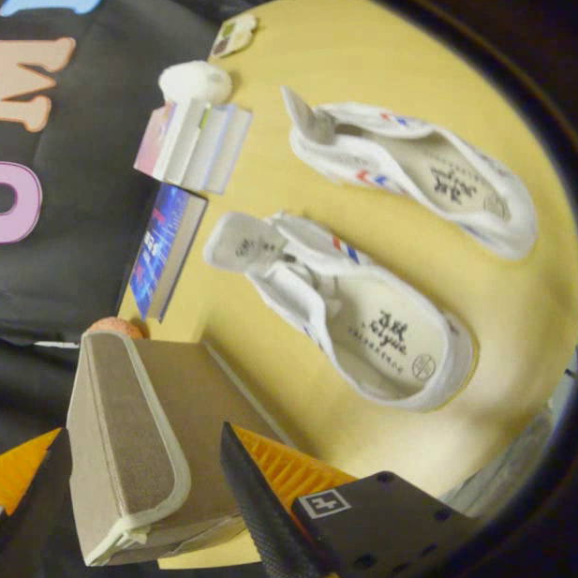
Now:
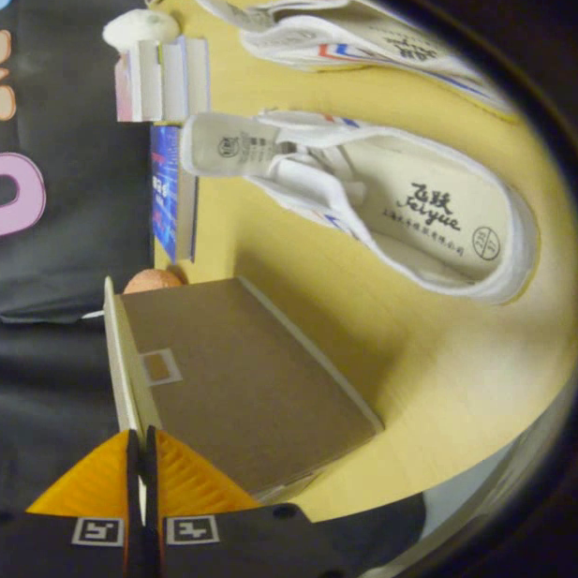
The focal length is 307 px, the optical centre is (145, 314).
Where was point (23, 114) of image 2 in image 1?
[50, 131]
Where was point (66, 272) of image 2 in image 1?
[31, 295]
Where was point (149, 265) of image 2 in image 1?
[113, 313]
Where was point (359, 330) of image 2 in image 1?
[299, 416]
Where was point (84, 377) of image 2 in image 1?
[22, 401]
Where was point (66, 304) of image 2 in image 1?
[22, 327]
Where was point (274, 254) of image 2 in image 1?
[241, 336]
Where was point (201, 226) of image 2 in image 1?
[179, 292]
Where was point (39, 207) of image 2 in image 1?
[28, 226]
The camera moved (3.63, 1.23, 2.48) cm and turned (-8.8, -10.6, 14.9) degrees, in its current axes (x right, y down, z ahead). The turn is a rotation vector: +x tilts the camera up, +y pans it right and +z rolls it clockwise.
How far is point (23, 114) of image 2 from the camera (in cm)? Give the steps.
In image 1: (50, 131)
Lens distortion: too large to triangulate
Estimated depth ≈ 60.2 cm
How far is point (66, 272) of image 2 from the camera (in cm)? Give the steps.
In image 1: (31, 295)
Lens distortion: too large to triangulate
Estimated depth ≈ 97.9 cm
